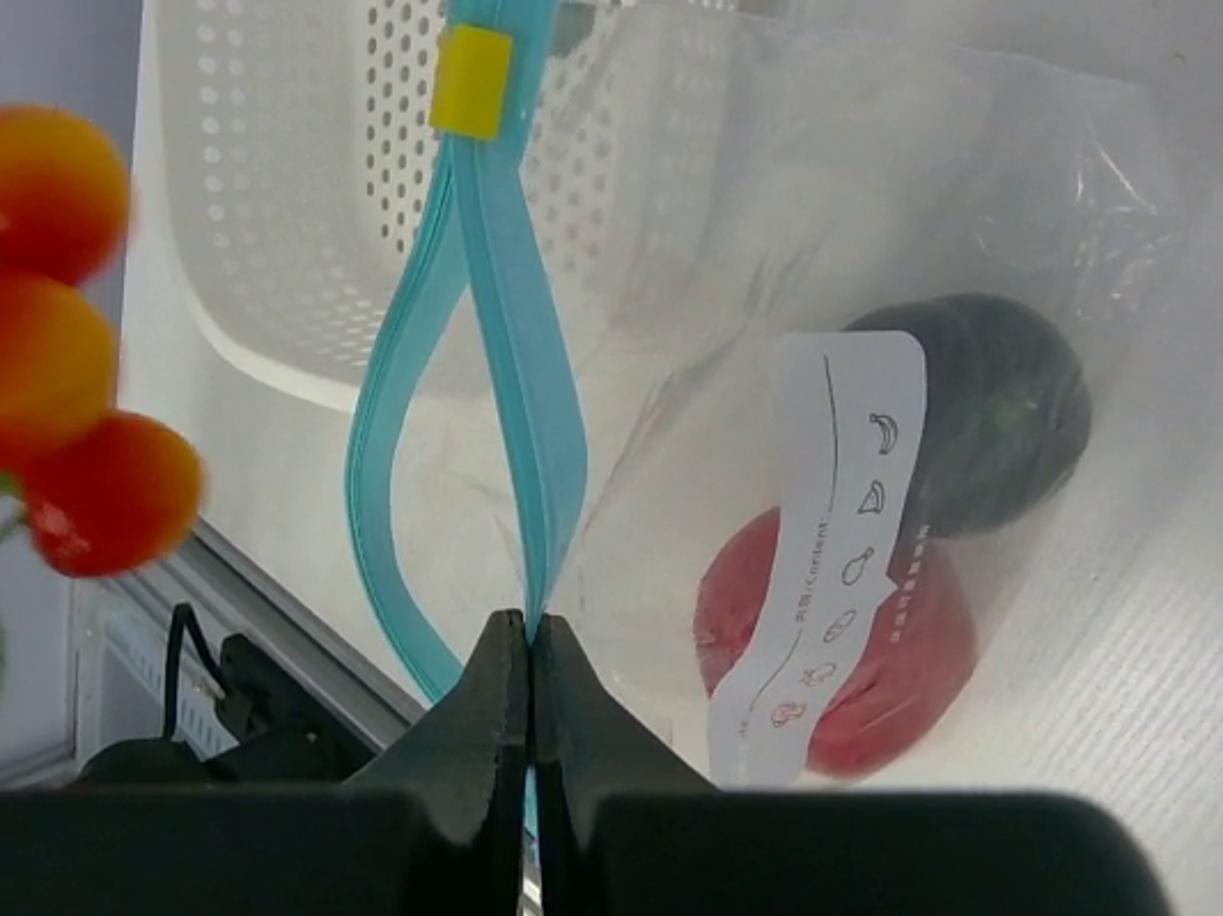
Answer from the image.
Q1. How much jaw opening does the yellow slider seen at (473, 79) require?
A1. approx. 10 mm

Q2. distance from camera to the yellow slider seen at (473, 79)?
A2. approx. 126 mm

